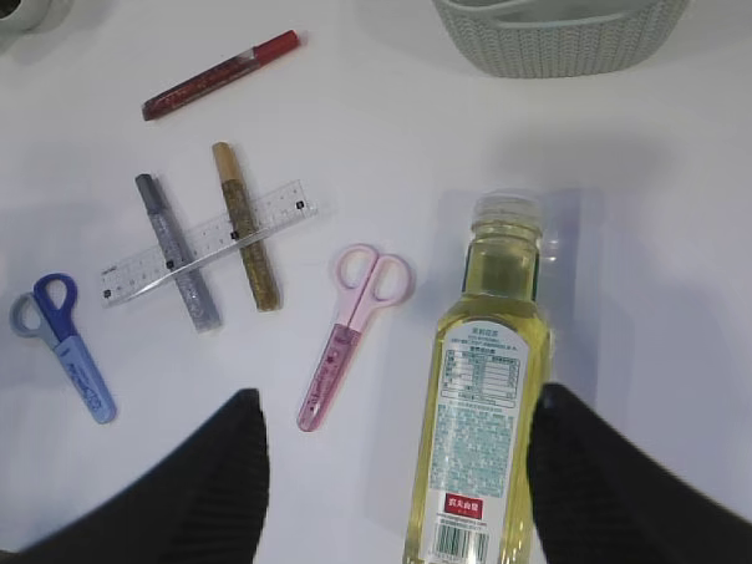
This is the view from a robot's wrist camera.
Suppose a lens blur is added that grows stronger with distance from the camera. Which of the bottle located at 468,534 or the scissors located at 56,330 would be less blurred?
1) the bottle 2) the scissors
-> 1
If the photo is revealed on screen with an upward wipe, which of the scissors located at 56,330 or the bottle located at 468,534 shows up first?
1) the scissors 2) the bottle
-> 2
A cursor meant for the bottle located at 468,534 was placed on the scissors located at 56,330 by mistake. Which direction, as seen in this photo, corrects it: right or left?
1) right 2) left
-> 1
If this photo were rotated a quarter turn clockwise, would the scissors located at 56,330 end up above or below the bottle located at 468,534?
1) below 2) above
-> 2
If a horizontal line sweeps down the photo from its top edge, which would it touch first, the scissors located at 56,330 or the bottle located at 468,534?
1) the scissors 2) the bottle
-> 1
Someone says the bottle located at 468,534 is farther from the camera than the scissors located at 56,330. Are they right?
1) yes 2) no
-> 2
